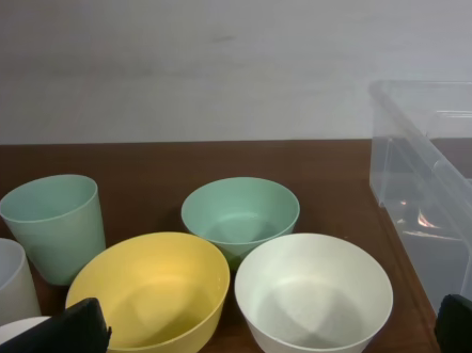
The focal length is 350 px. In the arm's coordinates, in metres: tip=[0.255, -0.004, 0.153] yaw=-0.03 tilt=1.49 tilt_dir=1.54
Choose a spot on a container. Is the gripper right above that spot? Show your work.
Container: pixel (313, 291)
Where the gripper would land: below the image
Error right in the image ≈ 0.037 m
Error up in the image ≈ 0.161 m
Image right, in the arm's axes = (cos(yaw), sin(yaw)) = (cos(-0.03), sin(-0.03)) = (1.000, -0.030)
Image up, in the arm's axes = (-sin(yaw), cos(yaw)) = (0.030, 1.000)
Move = error right × image right + error up × image up = 0.037 × (1.000, -0.030) + 0.161 × (0.030, 1.000) = (0.042, 0.160) m
Goal = tip + move = (0.255, -0.004) + (0.042, 0.160) = (0.297, 0.156) m
Length of the move = √(0.042² + 0.160²) = 0.165 m
Lined up (within 0.02 m)? 0.165 ≥ 0.02, so no
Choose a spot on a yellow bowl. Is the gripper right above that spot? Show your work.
Yellow bowl: pixel (157, 277)
Where the gripper would land: below the image
Error right in the image ≈ -0.107 m
Error up in the image ≈ 0.170 m
Image right, in the arm's axes = (cos(yaw), sin(yaw)) = (cos(-0.03), sin(-0.03)) = (1.000, -0.030)
Image up, in the arm's axes = (-sin(yaw), cos(yaw)) = (0.030, 1.000)
Move = error right × image right + error up × image up = -0.107 × (1.000, -0.030) + 0.170 × (0.030, 1.000) = (-0.102, 0.173) m
Goal = tip + move = (0.255, -0.004) + (-0.102, 0.173) = (0.153, 0.169) m
Length of the move = √((-0.102)² + 0.173²) = 0.201 m
Lined up (within 0.02 m)? 0.201 ≥ 0.02, so no
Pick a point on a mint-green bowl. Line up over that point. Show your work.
Mint-green bowl: pixel (242, 209)
Where the gripper would land: below the image
Error right in the image ≈ -0.037 m
Error up in the image ≈ 0.282 m
Image right, in the arm's axes = (cos(yaw), sin(yaw)) = (cos(-0.03), sin(-0.03)) = (1.000, -0.030)
Image up, in the arm's axes = (-sin(yaw), cos(yaw)) = (0.030, 1.000)
Move = error right × image right + error up × image up = -0.037 × (1.000, -0.030) + 0.282 × (0.030, 1.000) = (-0.029, 0.283) m
Goal = tip + move = (0.255, -0.004) + (-0.029, 0.283) = (0.226, 0.279) m
Length of the move = √((-0.029)² + 0.283²) = 0.284 m
Lined up to begin with (within 0.02 m)? 0.284 ≥ 0.02, so no
